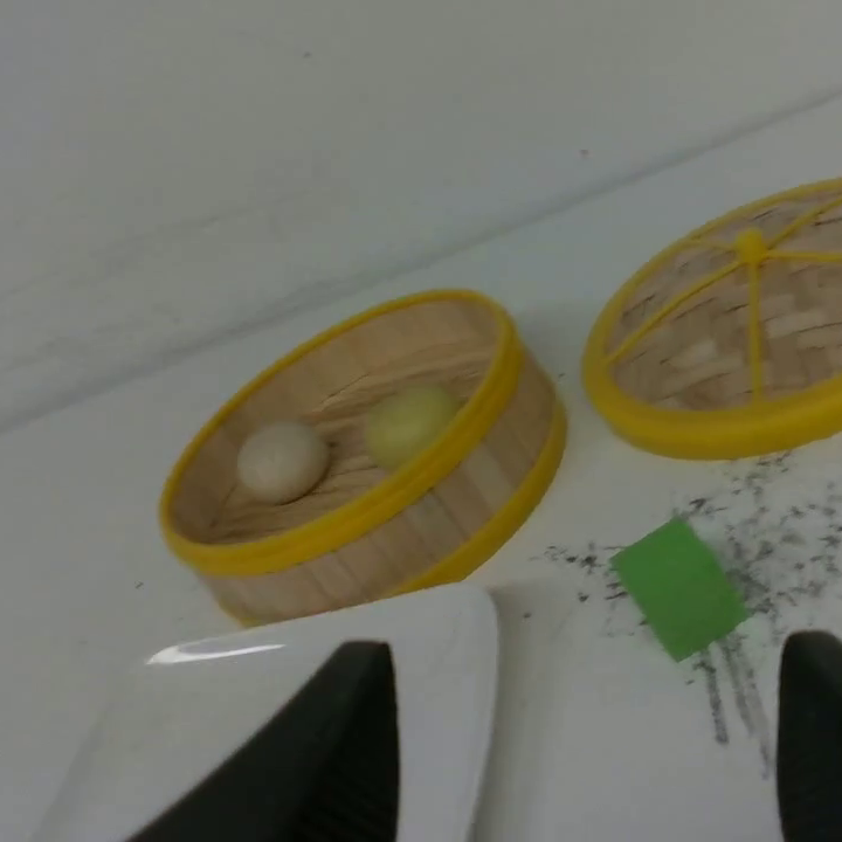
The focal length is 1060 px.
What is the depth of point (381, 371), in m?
0.68
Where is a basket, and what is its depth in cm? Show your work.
Position in the image: (385, 533)
Edge pixels: (201, 577), (535, 364)
Size in the image = sqrt((535 - 201)^2 + (577 - 364)^2) = 396 px
Real size: about 20.0 cm
Distance = focal length * real size / size in the image = 1060 * 20.0 / 396 = 53.5 cm
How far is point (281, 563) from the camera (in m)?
0.50
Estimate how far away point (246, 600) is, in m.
0.53
